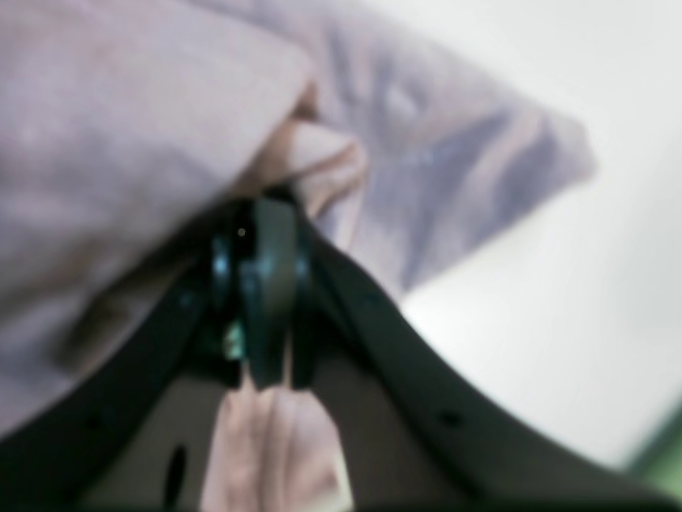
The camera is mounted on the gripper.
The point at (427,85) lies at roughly 0.111 m from the camera.
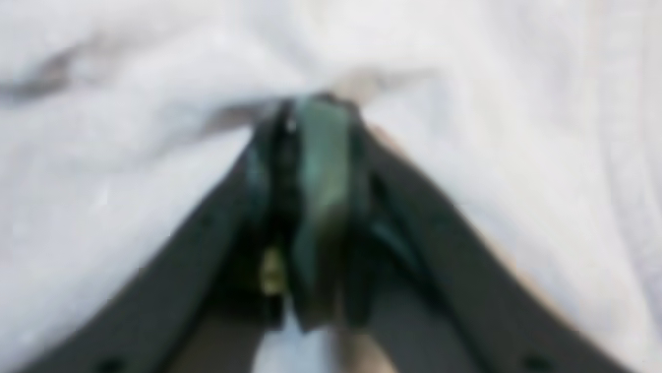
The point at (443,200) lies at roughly 0.089 m from the camera.
